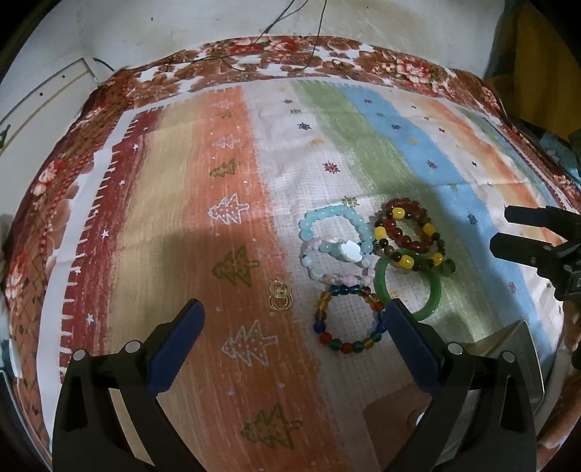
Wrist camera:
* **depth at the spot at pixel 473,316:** 172 mm
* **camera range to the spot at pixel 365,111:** 386 mm
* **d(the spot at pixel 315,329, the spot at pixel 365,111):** 420 mm
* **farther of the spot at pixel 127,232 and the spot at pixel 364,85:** The spot at pixel 364,85
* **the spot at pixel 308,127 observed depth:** 328 mm
